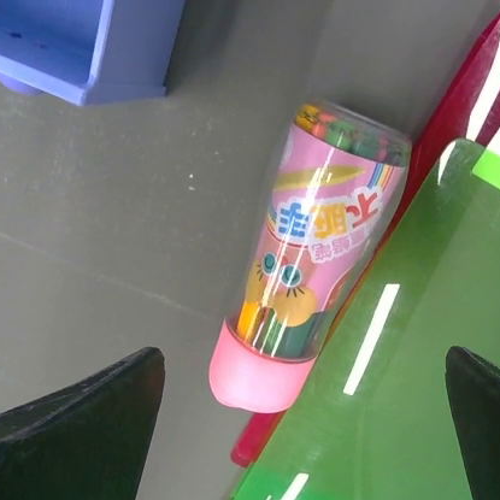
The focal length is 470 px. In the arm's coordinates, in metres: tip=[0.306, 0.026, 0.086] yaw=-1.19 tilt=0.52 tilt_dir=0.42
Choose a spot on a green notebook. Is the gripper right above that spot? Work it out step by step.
Green notebook: pixel (354, 490)
Where the gripper would land: (306, 315)
Offset right in the image: about 0.026 m
Offset up in the image: about -0.116 m
Image right, in the arm's axes = (cos(yaw), sin(yaw)) = (cos(-1.19), sin(-1.19)) = (0.372, -0.928)
Image up, in the arm's axes = (-sin(yaw), cos(yaw)) = (0.928, 0.372)
Move = offset right * image right + offset up * image up = 0.026 * (0.372, -0.928) + (-0.116) * (0.928, 0.372) = (-0.098, -0.067) m
New position = tip + move = (0.306, 0.026) + (-0.098, -0.067) = (0.208, -0.041) m
Length of the move = sqrt((-0.098)^2 + (-0.067)^2) = 0.119 m
Lined up (within 0.02 m)? 0.119 >= 0.02, so no
